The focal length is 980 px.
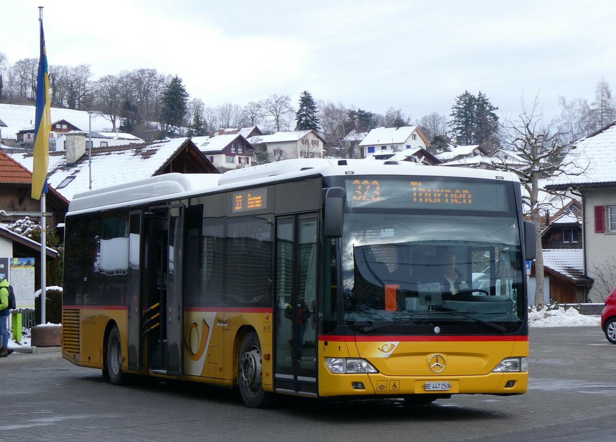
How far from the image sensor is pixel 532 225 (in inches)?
445

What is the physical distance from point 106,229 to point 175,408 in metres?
5.19

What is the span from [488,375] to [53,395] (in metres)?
7.02

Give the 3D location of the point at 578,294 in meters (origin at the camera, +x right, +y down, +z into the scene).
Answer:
(14.75, 4.01, 53.12)

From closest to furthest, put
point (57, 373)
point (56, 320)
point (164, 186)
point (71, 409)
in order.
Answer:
point (71, 409) < point (164, 186) < point (57, 373) < point (56, 320)

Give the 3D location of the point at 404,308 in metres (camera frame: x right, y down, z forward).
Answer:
(1.05, 0.94, 10.53)

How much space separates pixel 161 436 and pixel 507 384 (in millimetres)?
3884

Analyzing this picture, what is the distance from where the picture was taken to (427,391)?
413 inches

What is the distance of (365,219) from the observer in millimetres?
10656

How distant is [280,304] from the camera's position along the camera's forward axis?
11.3m

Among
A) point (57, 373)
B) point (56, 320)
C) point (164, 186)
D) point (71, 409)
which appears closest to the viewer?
point (71, 409)

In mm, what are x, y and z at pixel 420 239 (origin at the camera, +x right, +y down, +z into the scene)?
(1236, 206, 10695)

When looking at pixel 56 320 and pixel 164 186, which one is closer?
pixel 164 186

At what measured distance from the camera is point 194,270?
1362cm

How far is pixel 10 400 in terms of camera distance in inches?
546

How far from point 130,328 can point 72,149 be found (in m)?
44.0

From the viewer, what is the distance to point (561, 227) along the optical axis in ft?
220

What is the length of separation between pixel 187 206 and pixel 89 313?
4383 millimetres

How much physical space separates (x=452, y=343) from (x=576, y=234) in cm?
5896

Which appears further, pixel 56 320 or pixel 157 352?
pixel 56 320

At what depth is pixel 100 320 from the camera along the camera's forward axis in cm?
1691

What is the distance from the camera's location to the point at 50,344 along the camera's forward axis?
88.0ft

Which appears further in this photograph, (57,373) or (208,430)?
(57,373)
